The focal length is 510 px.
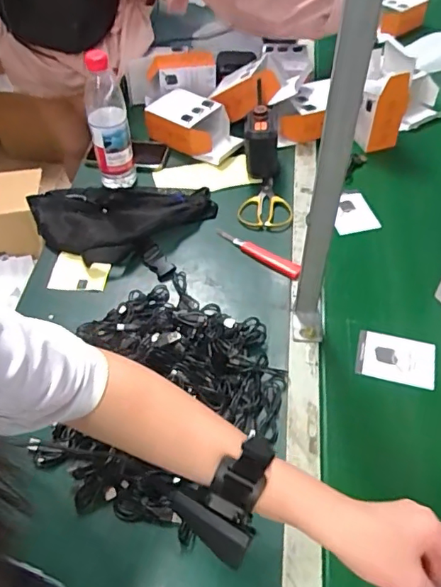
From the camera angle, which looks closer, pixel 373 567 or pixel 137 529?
pixel 373 567

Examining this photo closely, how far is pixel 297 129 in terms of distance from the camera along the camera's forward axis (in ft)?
3.17

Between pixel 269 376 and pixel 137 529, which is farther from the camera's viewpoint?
pixel 269 376

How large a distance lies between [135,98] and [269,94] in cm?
29.6

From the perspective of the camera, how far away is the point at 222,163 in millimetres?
943

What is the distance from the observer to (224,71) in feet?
3.60

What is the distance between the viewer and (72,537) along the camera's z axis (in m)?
0.54

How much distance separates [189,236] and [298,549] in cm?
48.1

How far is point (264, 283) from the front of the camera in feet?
2.52

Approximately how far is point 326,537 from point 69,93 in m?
1.11

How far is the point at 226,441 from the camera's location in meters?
0.37

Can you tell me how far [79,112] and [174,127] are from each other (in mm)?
453

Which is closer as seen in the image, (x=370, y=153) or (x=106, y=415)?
(x=106, y=415)

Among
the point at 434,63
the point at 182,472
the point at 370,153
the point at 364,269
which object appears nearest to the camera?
the point at 182,472

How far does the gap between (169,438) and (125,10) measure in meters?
0.99

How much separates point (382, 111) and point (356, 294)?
0.39 m

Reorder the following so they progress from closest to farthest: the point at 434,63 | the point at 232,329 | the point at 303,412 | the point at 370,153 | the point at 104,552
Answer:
the point at 104,552
the point at 303,412
the point at 232,329
the point at 370,153
the point at 434,63

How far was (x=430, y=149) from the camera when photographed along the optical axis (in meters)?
0.97

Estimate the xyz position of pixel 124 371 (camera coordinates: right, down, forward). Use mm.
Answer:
(-73, 59, 388)

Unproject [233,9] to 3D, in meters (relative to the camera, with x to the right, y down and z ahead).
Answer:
(0.026, -0.563, 1.020)

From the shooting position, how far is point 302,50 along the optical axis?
107.8 cm

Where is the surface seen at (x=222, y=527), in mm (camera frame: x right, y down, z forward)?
(2, 175, 382)

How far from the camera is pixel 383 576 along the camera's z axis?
34.4cm
